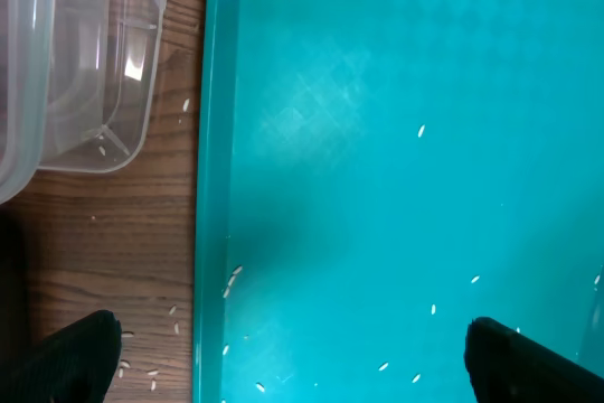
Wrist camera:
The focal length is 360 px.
Query: Looking down from my wrist, is the teal tray at (366, 208) off to my left? True or false?
Result: False.
Query: So how far away from us is the teal tray at (366, 208) in this picture? Tell me briefly.
Result: Around 0.214 m.
